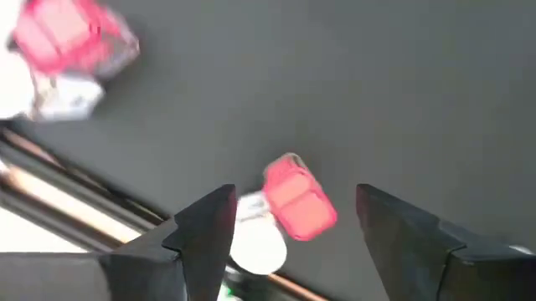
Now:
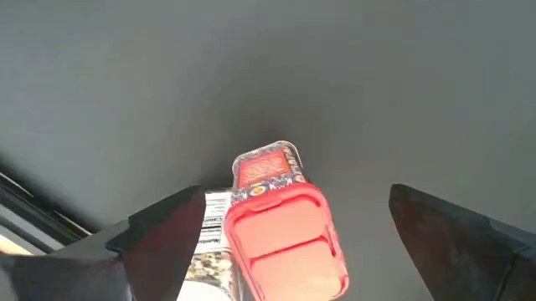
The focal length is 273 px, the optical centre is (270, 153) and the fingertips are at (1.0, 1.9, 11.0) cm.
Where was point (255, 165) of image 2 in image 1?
[276, 170]
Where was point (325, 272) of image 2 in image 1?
[321, 209]
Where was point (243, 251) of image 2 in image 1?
[275, 205]
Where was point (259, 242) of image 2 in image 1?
[281, 199]
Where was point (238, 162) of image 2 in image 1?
[267, 170]
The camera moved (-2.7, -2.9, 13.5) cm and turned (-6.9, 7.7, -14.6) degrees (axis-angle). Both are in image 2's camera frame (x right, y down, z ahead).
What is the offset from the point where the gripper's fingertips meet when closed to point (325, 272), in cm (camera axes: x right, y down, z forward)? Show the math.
Same point in image 1: (321, 209)
Lens distortion: small
Without the rotation = (321, 209) rotated by (6.9, -7.7, 14.6) degrees = (272, 181)
Disparity in y = 181 - 272 = -91 px
Pixels from centre = 181 - 153 = 28 px
Depth = (focal length × move down - pixels from centre × move ahead) / disparity = (273 × (-2.9) - 28 × 13.5) / (-91) = (-791.7 - 378) / (-91) = -1169.7 / (-91) = 12.9 cm
Right of the camera = (x - centre x) × depth / focal length = (325 - 270) × 12.9 / 273 = 2.6 cm
Down from the camera = (y - centre y) × depth / focal length = (272 - 153) × 12.9 / 273 = 5.6 cm
Offset = (right, down, depth) - fingertips = (2.6, 5.6, 12.9) - (1.0, 1.9, 11.0) = (1.6, 3.7, 1.9) cm
If I closed now, would that point be between the fingertips? no
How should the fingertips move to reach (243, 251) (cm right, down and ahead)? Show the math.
Same point in image 1: (275, 205)
Lens distortion: small
Without the rotation = (275, 205) rotated by (6.9, -7.7, 14.6) degrees = (230, 167)
Disparity in y = 167 - 251 = -84 px
Pixels from centre = 167 - 153 = 14 px
Depth = (focal length × move down - pixels from centre × move ahead) / disparity = (273 × (-2.9) - 14 × 13.5) / (-84) = (-791.7 - 189) / (-84) = -980.7 / (-84) = 11.7 cm
Right of the camera = (x - centre x) × depth / focal length = (243 - 270) × 11.7 / 273 = -1.2 cm
Down from the camera = (y - centre y) × depth / focal length = (251 - 153) × 11.7 / 273 = 4.2 cm
Offset = (right, down, depth) - fingertips = (-1.2, 4.2, 11.7) - (1.0, 1.9, 11.0) = (-2.2, 2.3, 0.7) cm
If I closed now, would that point be between the fingertips? no
